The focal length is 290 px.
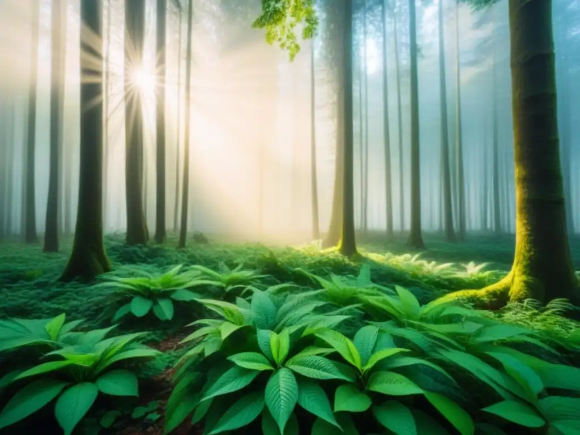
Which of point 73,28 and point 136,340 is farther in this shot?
point 73,28

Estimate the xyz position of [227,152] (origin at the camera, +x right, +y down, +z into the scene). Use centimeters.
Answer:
(-685, -722, 3250)

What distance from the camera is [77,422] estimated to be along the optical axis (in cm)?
212

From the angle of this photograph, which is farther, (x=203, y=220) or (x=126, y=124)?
(x=203, y=220)

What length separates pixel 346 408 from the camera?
164 centimetres

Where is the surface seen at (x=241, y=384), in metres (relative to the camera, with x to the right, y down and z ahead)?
(-0.31, 1.06, 1.87)

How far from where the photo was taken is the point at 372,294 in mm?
3949

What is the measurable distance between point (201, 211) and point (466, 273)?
33.0 meters

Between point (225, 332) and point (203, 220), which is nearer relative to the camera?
point (225, 332)

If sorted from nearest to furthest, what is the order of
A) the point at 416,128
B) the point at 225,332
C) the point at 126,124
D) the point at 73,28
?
the point at 225,332, the point at 126,124, the point at 416,128, the point at 73,28

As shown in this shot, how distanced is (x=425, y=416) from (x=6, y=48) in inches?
1094

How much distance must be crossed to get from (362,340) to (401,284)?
423 centimetres

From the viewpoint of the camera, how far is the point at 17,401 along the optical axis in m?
2.11

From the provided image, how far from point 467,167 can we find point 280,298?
45.3 metres

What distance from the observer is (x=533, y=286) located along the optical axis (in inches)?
159

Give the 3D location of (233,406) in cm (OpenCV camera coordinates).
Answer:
(-36, 119, 186)

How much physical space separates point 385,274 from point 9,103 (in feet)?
99.5

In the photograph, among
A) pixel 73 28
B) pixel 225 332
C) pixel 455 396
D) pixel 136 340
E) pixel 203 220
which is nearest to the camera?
pixel 455 396

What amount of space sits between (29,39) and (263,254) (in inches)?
752

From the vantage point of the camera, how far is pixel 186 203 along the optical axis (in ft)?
39.0

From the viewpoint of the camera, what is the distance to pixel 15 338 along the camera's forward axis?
2643 mm

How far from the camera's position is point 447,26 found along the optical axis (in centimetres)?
2286

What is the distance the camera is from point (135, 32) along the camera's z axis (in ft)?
34.1
